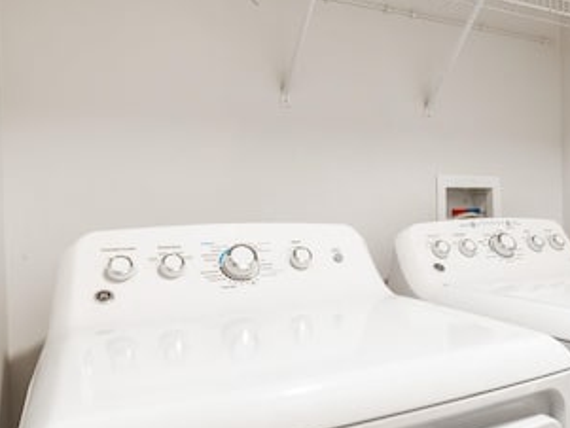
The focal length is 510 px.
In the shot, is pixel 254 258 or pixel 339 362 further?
pixel 254 258

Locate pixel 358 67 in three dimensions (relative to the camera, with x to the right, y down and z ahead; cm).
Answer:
(24, -45, 157)

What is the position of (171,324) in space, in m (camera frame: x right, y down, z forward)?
(-0.19, 0.20, 0.98)

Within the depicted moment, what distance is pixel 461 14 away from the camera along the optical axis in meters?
1.67

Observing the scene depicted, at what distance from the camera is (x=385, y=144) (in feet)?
5.22

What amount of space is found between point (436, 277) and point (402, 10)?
34.9 inches

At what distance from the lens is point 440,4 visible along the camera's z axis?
5.32ft

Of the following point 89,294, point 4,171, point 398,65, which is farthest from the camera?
point 398,65

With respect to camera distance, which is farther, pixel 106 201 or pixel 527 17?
pixel 527 17

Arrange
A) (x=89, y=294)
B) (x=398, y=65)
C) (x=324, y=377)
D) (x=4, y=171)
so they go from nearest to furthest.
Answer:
1. (x=324, y=377)
2. (x=89, y=294)
3. (x=4, y=171)
4. (x=398, y=65)

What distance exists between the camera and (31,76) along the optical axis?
1.32 m

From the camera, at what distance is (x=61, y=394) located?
627mm

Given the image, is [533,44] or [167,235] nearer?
[167,235]

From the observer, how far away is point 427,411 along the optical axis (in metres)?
0.63

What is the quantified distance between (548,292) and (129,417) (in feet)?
2.78

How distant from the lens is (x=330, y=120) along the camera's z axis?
5.04 feet

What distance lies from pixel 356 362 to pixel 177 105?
958 mm

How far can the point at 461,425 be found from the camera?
69 centimetres

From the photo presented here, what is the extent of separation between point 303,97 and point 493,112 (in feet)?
2.33

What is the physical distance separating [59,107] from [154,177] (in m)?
0.25

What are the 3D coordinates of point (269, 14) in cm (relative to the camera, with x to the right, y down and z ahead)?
(-3, -55, 149)

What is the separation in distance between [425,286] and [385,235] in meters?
0.37

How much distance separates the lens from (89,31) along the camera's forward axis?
1360mm
